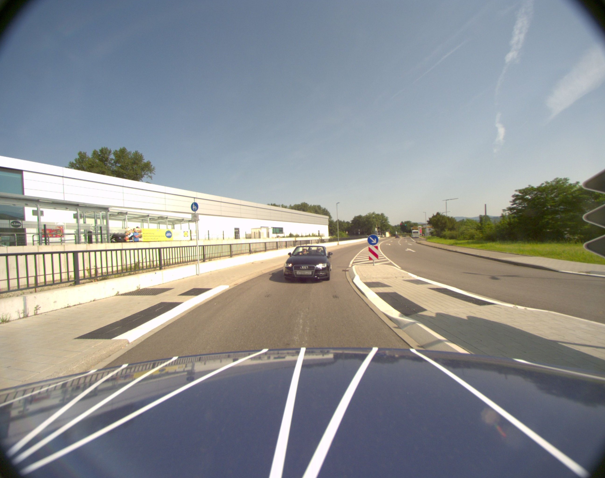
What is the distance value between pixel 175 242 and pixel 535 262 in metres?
26.2

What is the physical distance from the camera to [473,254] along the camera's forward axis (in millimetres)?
18162

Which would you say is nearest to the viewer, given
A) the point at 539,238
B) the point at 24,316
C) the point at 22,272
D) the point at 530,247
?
the point at 24,316

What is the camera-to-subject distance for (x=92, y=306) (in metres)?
5.49

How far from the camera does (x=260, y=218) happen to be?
135 ft

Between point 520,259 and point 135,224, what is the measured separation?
112ft

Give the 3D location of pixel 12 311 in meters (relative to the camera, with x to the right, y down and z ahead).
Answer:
(-5.74, 1.44, 4.20)

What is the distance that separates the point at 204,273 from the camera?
9.89 metres

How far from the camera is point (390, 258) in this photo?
60.2 ft

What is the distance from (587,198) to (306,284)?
275 inches

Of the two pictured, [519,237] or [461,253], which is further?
[519,237]

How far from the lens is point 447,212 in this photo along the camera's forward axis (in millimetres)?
56758

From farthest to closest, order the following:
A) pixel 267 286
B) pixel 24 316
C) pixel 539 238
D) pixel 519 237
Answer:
pixel 519 237 > pixel 539 238 > pixel 267 286 > pixel 24 316

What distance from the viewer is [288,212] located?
165 ft

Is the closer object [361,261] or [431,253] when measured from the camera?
[361,261]

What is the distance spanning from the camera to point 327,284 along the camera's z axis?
8383mm

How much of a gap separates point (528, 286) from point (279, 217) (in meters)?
42.2

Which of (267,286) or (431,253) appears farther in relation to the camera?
(431,253)

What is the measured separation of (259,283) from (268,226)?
1434 inches

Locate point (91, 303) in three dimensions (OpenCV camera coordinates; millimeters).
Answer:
(-5456, 1669, 5500)

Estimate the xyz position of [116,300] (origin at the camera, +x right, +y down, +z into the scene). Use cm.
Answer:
(-531, 174, 607)

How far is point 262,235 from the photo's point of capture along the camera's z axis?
35046 millimetres

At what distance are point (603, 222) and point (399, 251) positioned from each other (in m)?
23.7
